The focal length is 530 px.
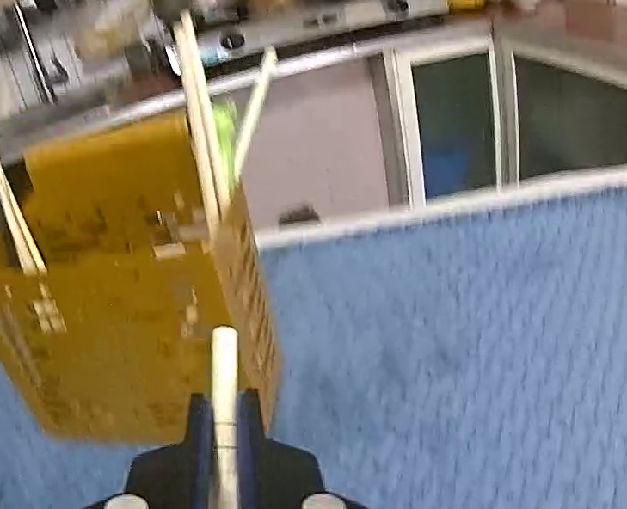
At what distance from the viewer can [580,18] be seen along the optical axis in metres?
1.130

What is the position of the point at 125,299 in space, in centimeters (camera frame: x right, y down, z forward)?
(-8.5, 2.1, 23.0)

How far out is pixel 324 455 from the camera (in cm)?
26.8

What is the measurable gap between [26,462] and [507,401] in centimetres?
29.2

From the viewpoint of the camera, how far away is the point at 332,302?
1.241 feet

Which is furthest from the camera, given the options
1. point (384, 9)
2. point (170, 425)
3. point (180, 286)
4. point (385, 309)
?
point (384, 9)

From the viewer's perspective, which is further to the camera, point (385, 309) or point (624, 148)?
point (624, 148)

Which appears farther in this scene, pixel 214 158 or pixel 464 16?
pixel 464 16

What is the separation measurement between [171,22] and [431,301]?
3.559 feet

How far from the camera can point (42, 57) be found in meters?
1.316

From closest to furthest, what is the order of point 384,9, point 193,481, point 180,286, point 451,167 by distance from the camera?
point 193,481 < point 180,286 < point 384,9 < point 451,167

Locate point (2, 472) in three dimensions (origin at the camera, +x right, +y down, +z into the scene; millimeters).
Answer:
(-191, 139, 270)

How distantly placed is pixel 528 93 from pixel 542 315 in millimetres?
1041

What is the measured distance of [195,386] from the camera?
25.7 cm

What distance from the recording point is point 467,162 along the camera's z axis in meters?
1.371

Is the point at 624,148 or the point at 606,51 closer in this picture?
the point at 606,51

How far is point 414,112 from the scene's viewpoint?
4.073ft

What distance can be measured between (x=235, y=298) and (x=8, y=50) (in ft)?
4.865

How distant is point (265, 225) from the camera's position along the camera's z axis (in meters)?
1.312

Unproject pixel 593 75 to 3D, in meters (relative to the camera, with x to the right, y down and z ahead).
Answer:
(0.594, -0.364, 0.944)

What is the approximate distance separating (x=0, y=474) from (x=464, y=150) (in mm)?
1303

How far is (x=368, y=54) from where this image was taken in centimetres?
112.2

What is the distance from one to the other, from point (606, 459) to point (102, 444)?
11.36 inches
